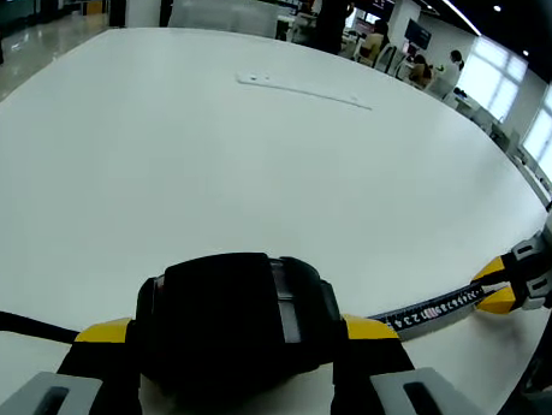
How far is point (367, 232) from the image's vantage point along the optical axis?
0.771 feet

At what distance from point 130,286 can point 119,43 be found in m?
0.667

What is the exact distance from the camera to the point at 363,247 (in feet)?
0.723

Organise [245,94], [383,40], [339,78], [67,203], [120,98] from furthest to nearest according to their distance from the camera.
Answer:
[383,40] → [339,78] → [245,94] → [120,98] → [67,203]

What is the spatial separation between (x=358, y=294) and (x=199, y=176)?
17.1 cm

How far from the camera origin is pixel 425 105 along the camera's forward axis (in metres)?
0.840

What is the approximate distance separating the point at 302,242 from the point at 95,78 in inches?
16.53

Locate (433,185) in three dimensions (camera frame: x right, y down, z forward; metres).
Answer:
(0.256, -0.031, 0.353)

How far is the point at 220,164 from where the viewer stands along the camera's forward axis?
24.2 cm

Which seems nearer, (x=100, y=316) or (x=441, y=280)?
(x=100, y=316)

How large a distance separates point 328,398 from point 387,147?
0.376 metres

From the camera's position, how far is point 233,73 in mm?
435

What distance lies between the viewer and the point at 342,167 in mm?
299

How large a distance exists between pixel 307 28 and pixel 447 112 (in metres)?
2.790

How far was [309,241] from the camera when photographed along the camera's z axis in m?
0.208

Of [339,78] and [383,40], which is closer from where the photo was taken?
[339,78]

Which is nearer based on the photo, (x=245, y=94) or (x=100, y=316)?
(x=100, y=316)

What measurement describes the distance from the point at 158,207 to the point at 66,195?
0.087 meters

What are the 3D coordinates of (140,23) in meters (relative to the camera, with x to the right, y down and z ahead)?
(-2.620, -3.690, 3.541)

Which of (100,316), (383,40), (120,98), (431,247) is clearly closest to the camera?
(100,316)

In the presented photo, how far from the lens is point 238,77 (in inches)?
16.68

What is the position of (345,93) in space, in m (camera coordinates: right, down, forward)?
(0.168, -0.262, 0.533)

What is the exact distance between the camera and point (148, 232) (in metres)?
0.169
